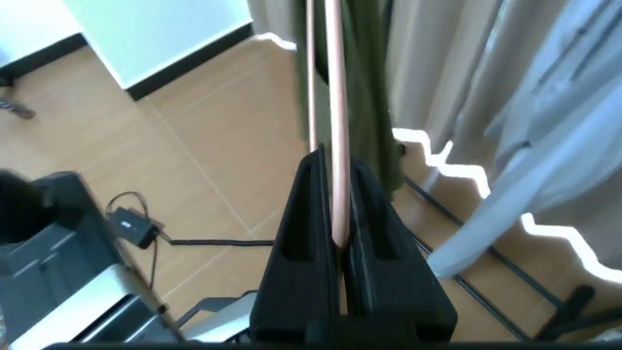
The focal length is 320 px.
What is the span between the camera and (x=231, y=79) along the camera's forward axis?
163.1 centimetres

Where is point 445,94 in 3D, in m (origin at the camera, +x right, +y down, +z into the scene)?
(0.451, -0.267, 1.030)

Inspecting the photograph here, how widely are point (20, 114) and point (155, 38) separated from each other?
3.012 ft

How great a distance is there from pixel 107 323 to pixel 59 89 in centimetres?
203.3

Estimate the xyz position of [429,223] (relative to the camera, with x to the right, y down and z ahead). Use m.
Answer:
(0.416, 0.162, 1.083)

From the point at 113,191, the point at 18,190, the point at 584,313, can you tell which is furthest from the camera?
the point at 113,191

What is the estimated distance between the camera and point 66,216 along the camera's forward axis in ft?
1.395

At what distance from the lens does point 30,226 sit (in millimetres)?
400

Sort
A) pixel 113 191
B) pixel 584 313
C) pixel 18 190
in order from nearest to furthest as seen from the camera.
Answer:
pixel 18 190, pixel 584 313, pixel 113 191

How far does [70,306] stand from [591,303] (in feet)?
4.091

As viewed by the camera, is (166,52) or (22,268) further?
(166,52)

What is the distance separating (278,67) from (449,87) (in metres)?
0.898

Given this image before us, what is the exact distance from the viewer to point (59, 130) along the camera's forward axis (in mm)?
1644

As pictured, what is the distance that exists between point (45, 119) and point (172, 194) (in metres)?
1.037

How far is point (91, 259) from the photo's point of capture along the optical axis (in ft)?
1.286

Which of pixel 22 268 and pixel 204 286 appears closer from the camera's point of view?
pixel 22 268

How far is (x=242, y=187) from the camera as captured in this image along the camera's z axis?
1.289 metres

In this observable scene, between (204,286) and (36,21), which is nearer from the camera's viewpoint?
(204,286)

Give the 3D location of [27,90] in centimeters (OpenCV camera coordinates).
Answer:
(-169.6, -51.6, 187.6)

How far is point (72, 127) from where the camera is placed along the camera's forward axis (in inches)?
64.65

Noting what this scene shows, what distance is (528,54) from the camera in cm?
77.8

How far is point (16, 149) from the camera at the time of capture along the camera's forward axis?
5.346 feet

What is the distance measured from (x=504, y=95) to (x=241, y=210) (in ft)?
3.163
